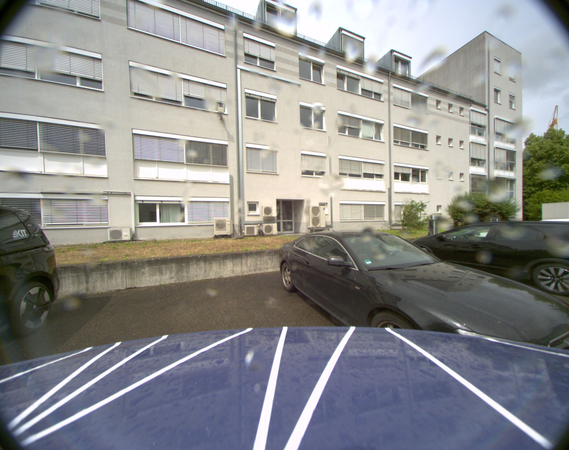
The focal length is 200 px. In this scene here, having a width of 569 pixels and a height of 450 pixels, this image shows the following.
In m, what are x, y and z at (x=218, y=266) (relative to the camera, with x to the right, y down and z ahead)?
(-1.83, 1.07, 5.43)

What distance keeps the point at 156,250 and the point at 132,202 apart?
11.4 feet

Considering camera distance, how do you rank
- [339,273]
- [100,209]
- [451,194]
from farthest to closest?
[451,194] > [100,209] > [339,273]

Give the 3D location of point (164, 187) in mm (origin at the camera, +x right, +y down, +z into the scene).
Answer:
(-5829, -1900, 9648)

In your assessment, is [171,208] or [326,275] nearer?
[326,275]

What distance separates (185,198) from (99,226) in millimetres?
3676

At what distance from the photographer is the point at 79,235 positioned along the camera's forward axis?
846 centimetres

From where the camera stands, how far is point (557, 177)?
25352 mm

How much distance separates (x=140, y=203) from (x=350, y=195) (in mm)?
12174

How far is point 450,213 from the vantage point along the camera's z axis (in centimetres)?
1373

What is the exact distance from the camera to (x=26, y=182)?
783 centimetres

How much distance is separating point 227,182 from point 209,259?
6325 mm

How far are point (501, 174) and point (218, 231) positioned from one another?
2985 centimetres

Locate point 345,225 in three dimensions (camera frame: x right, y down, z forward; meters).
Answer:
(4.11, -0.12, 13.74)

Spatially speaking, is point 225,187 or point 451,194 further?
point 451,194

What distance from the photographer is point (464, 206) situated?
12726 mm

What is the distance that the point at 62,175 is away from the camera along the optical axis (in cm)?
836

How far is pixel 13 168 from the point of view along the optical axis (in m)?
7.82

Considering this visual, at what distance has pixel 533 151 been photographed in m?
28.2

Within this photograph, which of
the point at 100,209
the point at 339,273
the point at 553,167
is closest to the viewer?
the point at 339,273

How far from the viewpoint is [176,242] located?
382 inches

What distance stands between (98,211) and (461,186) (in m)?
26.7
